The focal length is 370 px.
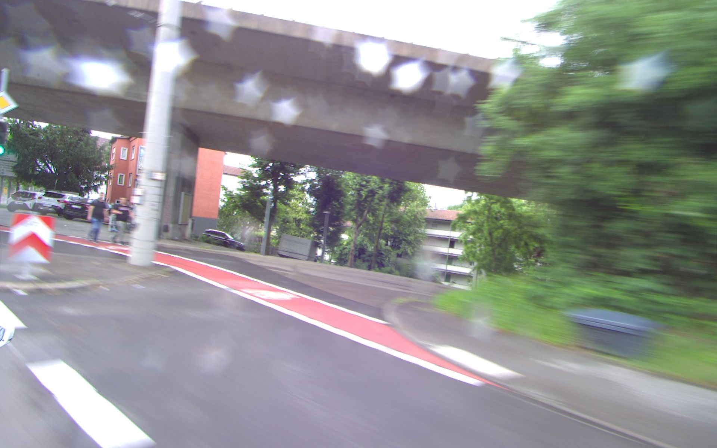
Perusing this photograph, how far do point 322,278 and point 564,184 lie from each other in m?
9.71

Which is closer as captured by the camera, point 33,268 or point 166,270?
point 33,268

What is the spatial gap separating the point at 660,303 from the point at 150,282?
34.4 feet

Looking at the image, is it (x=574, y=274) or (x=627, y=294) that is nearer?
(x=627, y=294)

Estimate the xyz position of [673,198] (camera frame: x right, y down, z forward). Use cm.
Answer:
(601, -67, 708)

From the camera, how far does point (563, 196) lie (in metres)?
8.58

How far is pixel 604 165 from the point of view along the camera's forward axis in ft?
24.7

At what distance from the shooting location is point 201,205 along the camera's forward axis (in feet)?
136

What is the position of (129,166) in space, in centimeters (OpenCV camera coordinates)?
(-2542, -713, 4052)

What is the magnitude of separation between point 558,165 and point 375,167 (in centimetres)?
1868

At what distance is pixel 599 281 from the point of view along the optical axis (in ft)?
29.7

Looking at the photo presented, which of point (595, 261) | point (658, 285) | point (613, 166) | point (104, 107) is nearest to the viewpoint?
point (658, 285)

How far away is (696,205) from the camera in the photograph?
629 centimetres

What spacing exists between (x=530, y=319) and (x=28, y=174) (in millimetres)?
40791

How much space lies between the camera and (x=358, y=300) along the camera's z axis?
11018mm

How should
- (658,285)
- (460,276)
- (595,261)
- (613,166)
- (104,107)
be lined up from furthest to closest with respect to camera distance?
(460,276) > (104,107) > (595,261) > (613,166) > (658,285)

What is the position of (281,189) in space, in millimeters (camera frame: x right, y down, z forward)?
(-7891, -4367, 37164)

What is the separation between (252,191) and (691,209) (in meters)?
31.2

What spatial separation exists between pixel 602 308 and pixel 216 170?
41863 mm

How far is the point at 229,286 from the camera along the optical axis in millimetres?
9275

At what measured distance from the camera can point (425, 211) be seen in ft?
179

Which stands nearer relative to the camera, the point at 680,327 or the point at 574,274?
the point at 680,327

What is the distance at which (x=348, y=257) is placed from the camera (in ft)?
154
